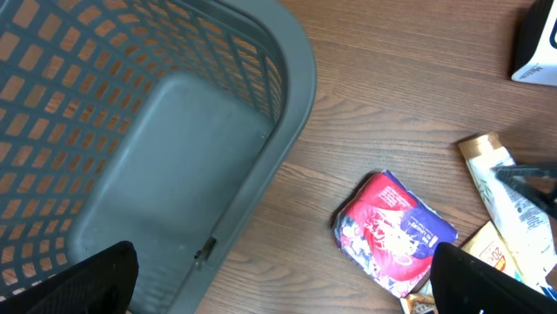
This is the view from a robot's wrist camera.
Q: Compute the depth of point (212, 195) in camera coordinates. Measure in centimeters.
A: 45.0
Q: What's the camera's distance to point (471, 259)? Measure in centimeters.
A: 7.6
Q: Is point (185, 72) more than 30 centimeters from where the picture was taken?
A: Yes
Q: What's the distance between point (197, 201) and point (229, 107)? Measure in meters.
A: 0.159
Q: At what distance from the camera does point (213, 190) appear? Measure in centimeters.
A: 45.0
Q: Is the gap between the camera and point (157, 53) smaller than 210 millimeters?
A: No
